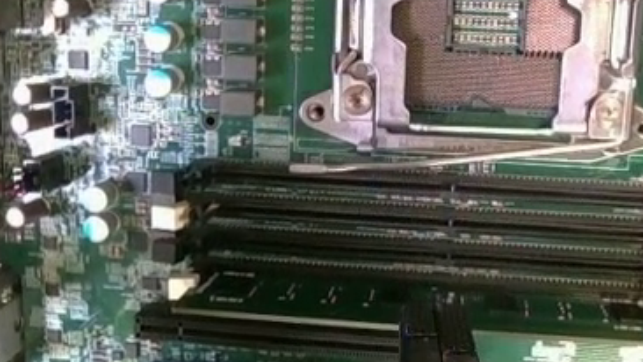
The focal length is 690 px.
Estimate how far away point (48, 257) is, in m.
0.218
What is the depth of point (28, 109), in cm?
20.2
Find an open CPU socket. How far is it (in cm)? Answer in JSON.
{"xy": [482, 23], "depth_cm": 19.2}
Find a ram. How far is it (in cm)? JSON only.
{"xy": [561, 318], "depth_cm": 18.4}
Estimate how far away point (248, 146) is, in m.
0.205
